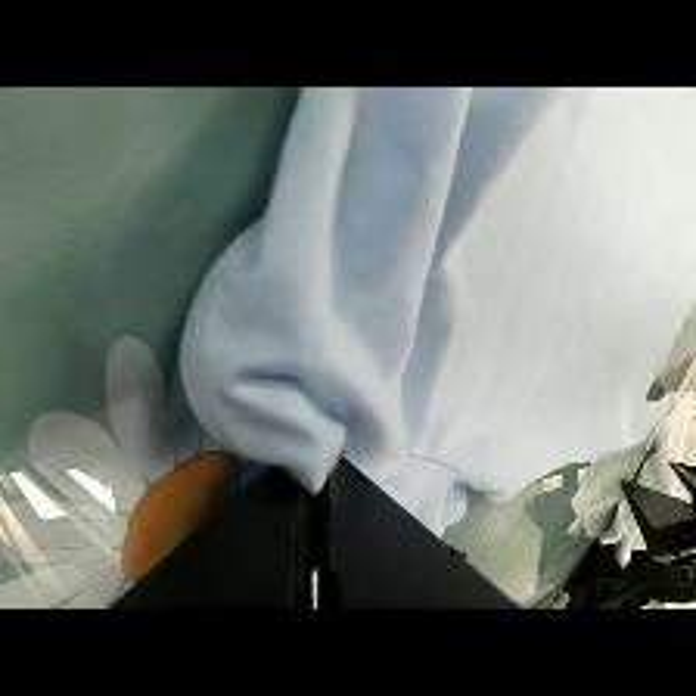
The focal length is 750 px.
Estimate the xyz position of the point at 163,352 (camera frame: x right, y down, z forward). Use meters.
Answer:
(-0.034, -0.002, 0.157)

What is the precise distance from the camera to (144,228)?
0.139m

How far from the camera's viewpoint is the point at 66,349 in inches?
5.39

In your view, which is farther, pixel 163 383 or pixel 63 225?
pixel 163 383

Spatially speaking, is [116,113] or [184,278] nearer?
[116,113]

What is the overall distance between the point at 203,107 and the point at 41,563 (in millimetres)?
98

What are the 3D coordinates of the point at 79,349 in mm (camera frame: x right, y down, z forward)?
(-46, -2, 139)

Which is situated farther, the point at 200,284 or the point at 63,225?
the point at 200,284

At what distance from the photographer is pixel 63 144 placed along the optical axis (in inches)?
4.68

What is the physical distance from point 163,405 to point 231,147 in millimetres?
57

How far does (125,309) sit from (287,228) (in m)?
0.037

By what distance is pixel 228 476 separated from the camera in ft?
0.637

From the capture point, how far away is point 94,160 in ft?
0.408

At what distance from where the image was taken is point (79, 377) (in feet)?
0.466

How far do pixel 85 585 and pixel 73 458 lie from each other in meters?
0.038

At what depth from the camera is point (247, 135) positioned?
0.149 meters

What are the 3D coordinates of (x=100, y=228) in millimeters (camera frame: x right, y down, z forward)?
(-39, -23, 131)

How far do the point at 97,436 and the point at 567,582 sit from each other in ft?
2.533

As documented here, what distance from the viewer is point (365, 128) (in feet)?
0.551

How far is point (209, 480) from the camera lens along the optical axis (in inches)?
7.42

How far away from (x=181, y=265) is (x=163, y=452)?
0.046m
